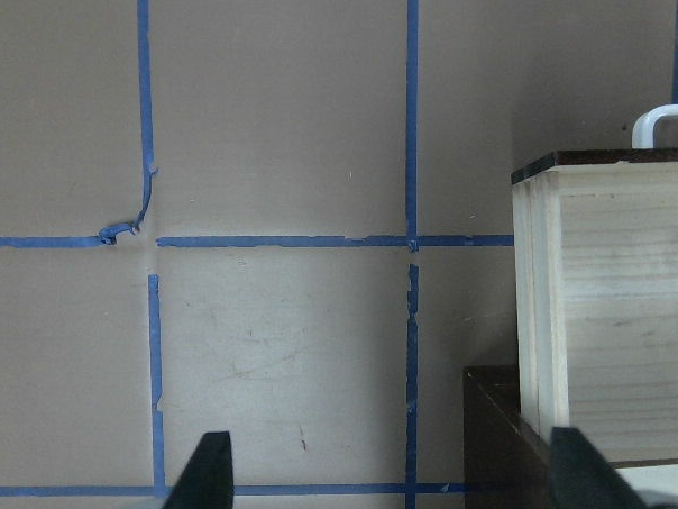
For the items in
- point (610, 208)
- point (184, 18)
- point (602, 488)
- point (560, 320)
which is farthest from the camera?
point (184, 18)

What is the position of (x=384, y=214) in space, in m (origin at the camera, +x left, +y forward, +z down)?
(-0.042, 0.473, -0.037)

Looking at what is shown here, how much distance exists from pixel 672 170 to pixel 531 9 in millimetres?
219

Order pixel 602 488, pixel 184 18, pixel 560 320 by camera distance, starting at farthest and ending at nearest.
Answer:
pixel 184 18 > pixel 560 320 > pixel 602 488

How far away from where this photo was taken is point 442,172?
0.47 metres

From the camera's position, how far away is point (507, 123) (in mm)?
467

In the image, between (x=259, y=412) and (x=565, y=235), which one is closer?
(x=565, y=235)

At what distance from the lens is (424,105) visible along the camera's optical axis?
1.527 feet

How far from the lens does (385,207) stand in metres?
0.47

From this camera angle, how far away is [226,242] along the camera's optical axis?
47.5cm

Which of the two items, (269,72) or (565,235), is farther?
(269,72)

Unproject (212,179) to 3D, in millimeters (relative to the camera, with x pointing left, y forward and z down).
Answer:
(114, 470, -68)

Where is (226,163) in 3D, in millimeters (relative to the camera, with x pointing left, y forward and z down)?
(101, 469, -82)

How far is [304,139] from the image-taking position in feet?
1.53

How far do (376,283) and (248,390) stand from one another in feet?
0.51

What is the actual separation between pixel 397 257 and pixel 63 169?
0.31 meters

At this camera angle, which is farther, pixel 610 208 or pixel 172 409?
pixel 172 409

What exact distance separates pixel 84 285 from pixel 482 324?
1.203 ft

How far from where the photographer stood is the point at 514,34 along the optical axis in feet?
1.51

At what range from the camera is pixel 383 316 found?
48.0 cm

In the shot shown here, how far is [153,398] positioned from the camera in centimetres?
48.6

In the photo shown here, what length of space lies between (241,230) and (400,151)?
161 mm

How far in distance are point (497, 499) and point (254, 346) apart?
0.24 metres
